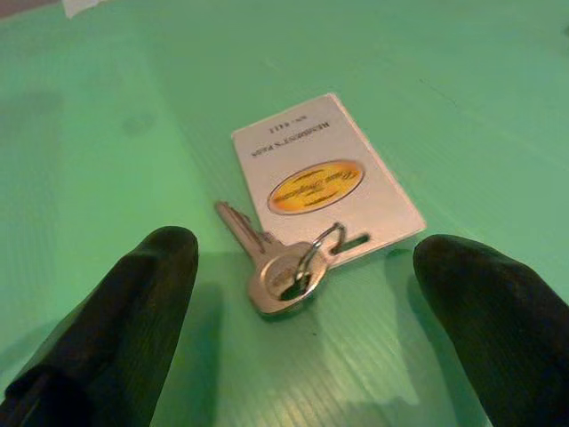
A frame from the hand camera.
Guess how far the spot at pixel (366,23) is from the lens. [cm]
24.2 centimeters

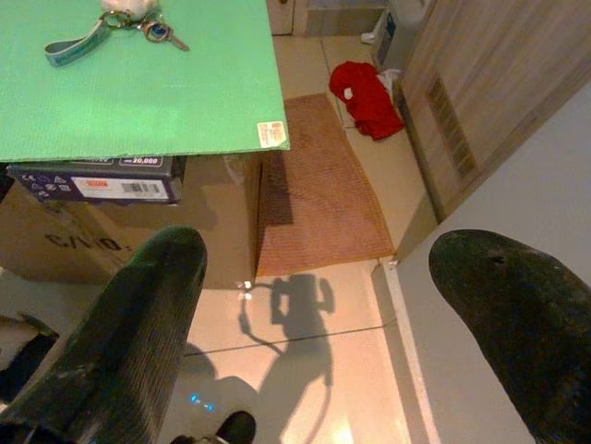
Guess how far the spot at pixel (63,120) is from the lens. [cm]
32.6 centimeters

